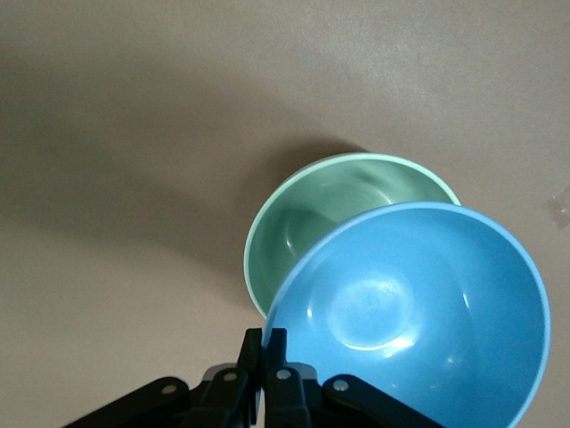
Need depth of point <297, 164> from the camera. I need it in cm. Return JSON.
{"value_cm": 23.9}
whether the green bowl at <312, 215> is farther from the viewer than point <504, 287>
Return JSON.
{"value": true}
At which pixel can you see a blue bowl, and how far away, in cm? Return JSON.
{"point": [411, 311], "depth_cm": 18.2}
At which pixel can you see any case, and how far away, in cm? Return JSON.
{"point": null, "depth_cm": null}
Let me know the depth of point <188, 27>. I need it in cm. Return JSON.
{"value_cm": 20.2}
